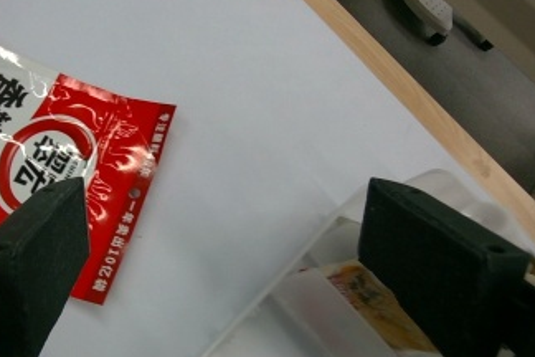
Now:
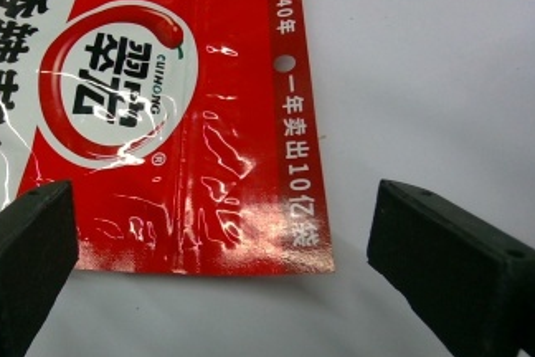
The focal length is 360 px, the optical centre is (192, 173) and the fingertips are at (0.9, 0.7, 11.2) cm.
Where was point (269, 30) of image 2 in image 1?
[136, 170]
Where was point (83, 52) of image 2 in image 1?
[32, 145]
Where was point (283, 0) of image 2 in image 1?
[150, 155]
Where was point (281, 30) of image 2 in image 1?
[141, 173]
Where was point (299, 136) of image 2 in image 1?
[122, 235]
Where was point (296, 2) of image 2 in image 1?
[155, 160]
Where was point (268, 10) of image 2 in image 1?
[140, 157]
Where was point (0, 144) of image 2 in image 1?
out of view
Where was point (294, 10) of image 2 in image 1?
[153, 164]
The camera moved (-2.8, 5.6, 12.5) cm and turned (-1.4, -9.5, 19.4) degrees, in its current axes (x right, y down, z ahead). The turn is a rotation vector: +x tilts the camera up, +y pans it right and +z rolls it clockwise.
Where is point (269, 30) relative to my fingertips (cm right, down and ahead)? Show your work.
Same point in image 1: (136, 170)
Lens distortion: small
With the camera's turn undone = (136, 170) rotated by (1.4, 9.5, -19.4) degrees = (196, 170)
Parallax in y = 170 − 30 = 140 px
Pixels from centre = 170 − 173 = -3 px
Depth = (focal length × move down − pixels from centre × move ahead) / parallax = (360 × 5.6 − (-3) × 12.5) / 140 = (2016 − (-37.5)) / 140 = 2053.5 / 140 = 14.7 cm
Right of the camera = (x − centre x) × depth / focal length = (269 − 192) × 14.7 / 360 = 3.1 cm
Down from the camera = (y − centre y) × depth / focal length = (30 − 173) × 14.7 / 360 = -5.8 cm
Offset = (right, down, depth) − fingertips = (3.1, -5.8, 14.7) − (0.9, 0.7, 11.2) = (2.2, -6.5, 3.5) cm
Between the fingers? no
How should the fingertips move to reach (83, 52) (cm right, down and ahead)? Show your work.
Same point in image 1: (32, 145)
Lens distortion: small
With the camera's turn undone = (32, 145) rotated by (1.4, 9.5, -19.4) degrees = (96, 180)
Parallax in y = 180 − 52 = 128 px
Pixels from centre = 180 − 173 = 7 px
Depth = (focal length × move down − pixels from centre × move ahead) / parallax = (360 × 5.6 − 7 × 12.5) / 128 = (2016 − 87.5) / 128 = 1928.5 / 128 = 15.1 cm
Right of the camera = (x − centre x) × depth / focal length = (83 − 192) × 15.1 / 360 = -4.6 cm
Down from the camera = (y − centre y) × depth / focal length = (52 − 173) × 15.1 / 360 = -5.1 cm
Offset = (right, down, depth) − fingertips = (-4.6, -5.1, 15.1) − (0.9, 0.7, 11.2) = (-5.5, -5.8, 3.9) cm
Between the fingers? no
